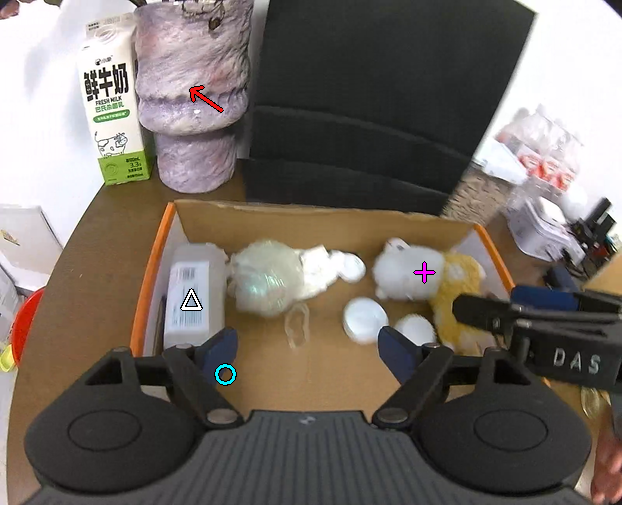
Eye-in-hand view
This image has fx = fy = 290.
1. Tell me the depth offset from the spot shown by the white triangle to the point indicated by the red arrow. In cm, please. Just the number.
3.8
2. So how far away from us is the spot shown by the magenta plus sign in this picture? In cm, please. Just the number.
26.4
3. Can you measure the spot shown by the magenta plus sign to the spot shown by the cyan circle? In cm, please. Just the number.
20.2
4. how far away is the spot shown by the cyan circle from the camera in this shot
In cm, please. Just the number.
21.8
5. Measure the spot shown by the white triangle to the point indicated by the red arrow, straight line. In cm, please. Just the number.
19.5
